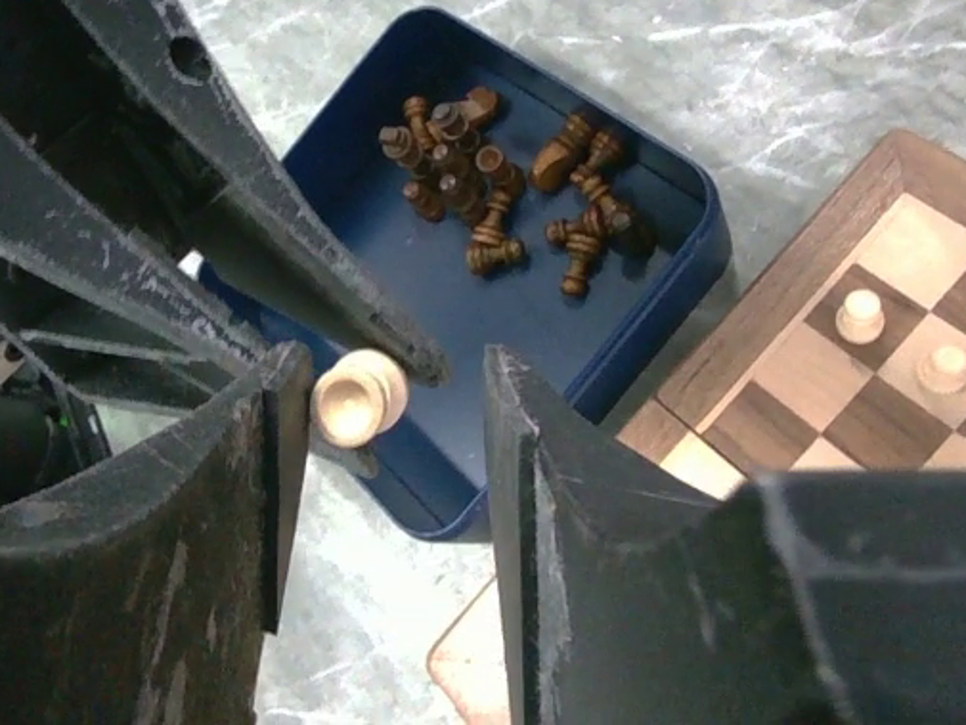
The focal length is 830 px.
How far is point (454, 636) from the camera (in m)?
0.335
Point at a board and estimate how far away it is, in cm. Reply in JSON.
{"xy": [781, 398], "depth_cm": 31.0}
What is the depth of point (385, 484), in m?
0.360
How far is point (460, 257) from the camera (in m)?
0.412
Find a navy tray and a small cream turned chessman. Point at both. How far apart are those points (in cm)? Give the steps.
Navy tray: pixel (421, 56), depth ≈ 41.7 cm
Small cream turned chessman: pixel (360, 395), depth ≈ 14.6 cm
Gap across the image ≈ 12.7 cm
Depth gap = 41.7 − 14.6 = 27.1 cm
Distance = √(gap across the image² + depth gap²) = √(12.7² + 27.1²) = 29.9 cm
